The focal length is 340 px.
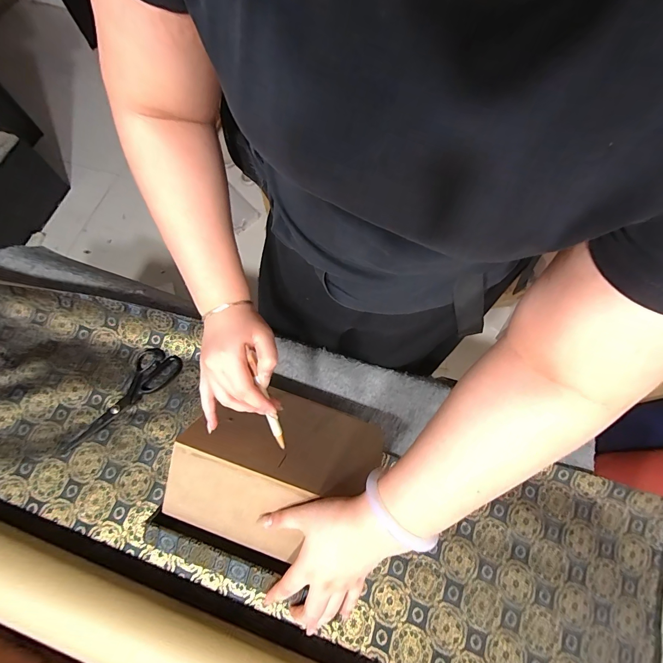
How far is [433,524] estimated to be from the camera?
1.015 feet

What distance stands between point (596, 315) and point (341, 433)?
1.256ft

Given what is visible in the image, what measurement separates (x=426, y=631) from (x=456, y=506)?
1.292ft

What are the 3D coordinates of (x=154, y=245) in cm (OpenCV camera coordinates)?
(-85.1, -41.3, 163.4)

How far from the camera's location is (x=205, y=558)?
409 millimetres

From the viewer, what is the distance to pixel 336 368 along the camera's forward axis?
669 millimetres

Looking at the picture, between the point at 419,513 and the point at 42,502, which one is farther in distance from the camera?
the point at 42,502

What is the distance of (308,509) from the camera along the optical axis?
37.2 cm

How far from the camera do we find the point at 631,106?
0.434 ft

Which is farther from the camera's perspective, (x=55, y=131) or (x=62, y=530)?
(x=55, y=131)

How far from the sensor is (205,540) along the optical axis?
41.5 centimetres

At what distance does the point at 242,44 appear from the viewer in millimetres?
196

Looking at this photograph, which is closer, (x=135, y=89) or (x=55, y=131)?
(x=135, y=89)

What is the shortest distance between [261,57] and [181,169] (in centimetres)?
19.4

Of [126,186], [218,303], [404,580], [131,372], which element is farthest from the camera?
[126,186]

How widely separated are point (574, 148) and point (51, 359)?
0.842m

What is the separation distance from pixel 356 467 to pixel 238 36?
1.440 ft

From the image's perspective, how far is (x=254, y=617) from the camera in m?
0.548

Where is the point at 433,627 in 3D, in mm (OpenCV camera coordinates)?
(160, 463, 532)

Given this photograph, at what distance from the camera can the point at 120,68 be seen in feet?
0.949

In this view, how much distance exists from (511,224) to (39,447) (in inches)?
31.35

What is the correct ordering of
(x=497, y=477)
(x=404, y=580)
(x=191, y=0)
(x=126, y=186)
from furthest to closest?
1. (x=126, y=186)
2. (x=404, y=580)
3. (x=497, y=477)
4. (x=191, y=0)

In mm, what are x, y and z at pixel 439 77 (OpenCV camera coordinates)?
(53, -123, 165)
